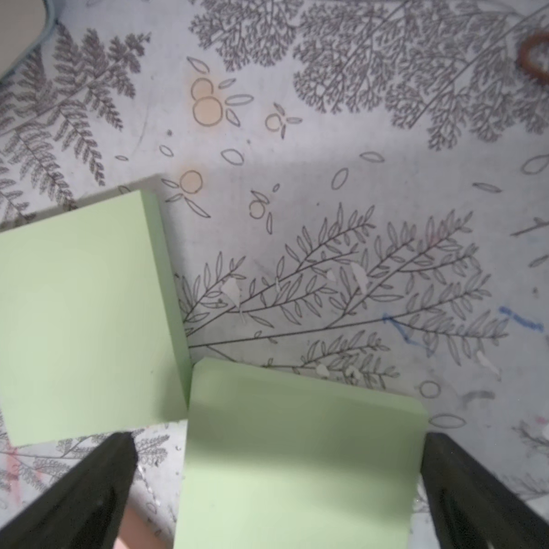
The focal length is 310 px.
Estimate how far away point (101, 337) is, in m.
0.111
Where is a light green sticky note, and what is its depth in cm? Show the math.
Position in the image: (304, 450)
Opposite edges: (184, 452), (417, 478)
Span in pixels = sqrt((417 - 184)^2 + (478 - 452)^2) = 234 px
Physical span: about 7.2 cm
Depth = focal length * physical span / span in pixels = 310 * 7.2 / 234 = 9.5 cm
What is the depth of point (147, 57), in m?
0.114
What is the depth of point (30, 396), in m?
0.116
